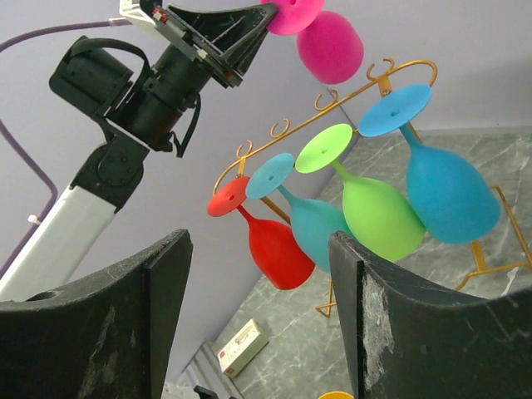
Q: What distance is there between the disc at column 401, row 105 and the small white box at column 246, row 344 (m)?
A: Best guess: 0.561 m.
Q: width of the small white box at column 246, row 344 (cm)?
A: Probably around 6.0 cm.
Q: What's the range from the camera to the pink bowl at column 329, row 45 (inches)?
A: About 15.5 in from the camera.
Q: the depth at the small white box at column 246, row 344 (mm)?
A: 676 mm from the camera.
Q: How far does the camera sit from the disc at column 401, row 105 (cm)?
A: Looks like 32.1 cm.
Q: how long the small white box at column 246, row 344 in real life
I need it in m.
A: Looks like 0.117 m.
